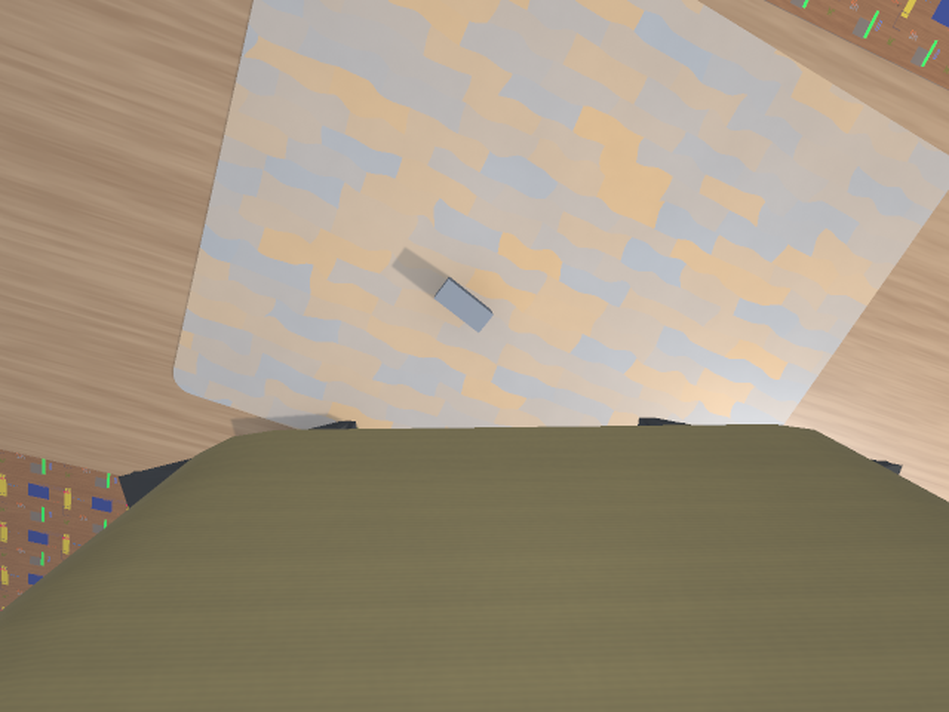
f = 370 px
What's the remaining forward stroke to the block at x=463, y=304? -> 0.183 m ahead.
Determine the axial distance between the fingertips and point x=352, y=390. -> Close to 0.206 m.
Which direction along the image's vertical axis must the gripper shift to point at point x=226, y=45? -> The gripper should go up.
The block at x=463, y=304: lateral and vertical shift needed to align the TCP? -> 0.012 m left and 0.008 m up should do it.
